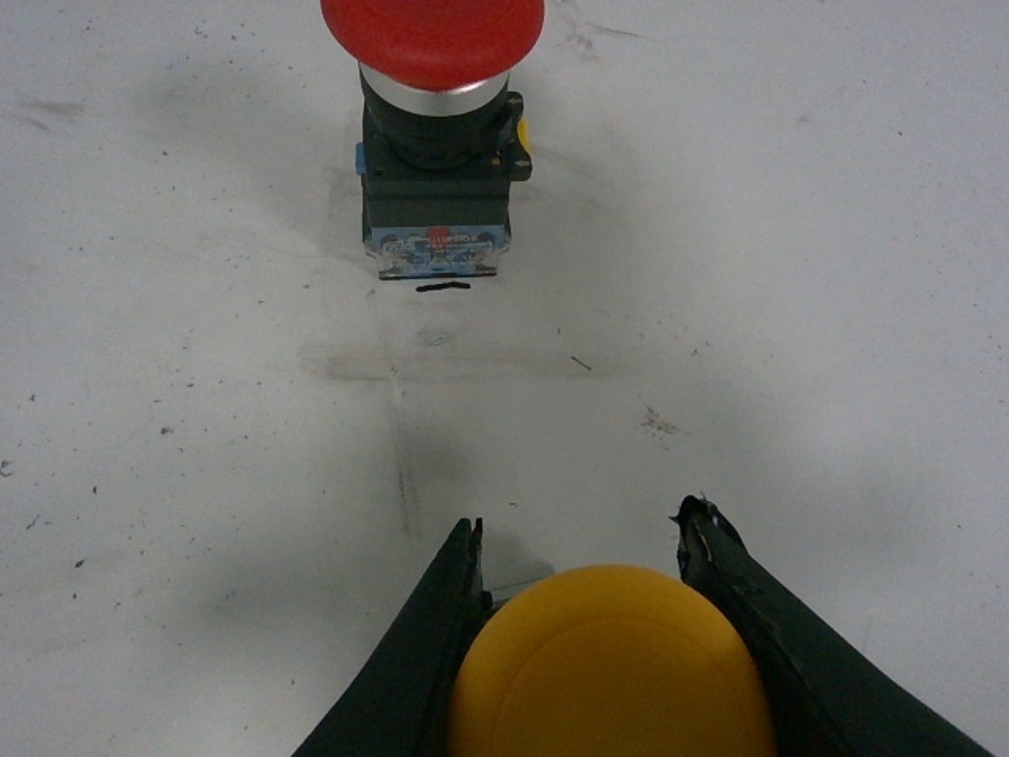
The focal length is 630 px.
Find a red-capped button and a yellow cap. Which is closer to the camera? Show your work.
Red-capped button: at (435, 46), depth: about 10.5 cm
Yellow cap: at (607, 661), depth: about 6.8 cm
Depths: 6.8 < 10.5
Closer to the camera: yellow cap
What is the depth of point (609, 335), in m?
0.17
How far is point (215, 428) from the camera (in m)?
0.15
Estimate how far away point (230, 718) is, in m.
0.13
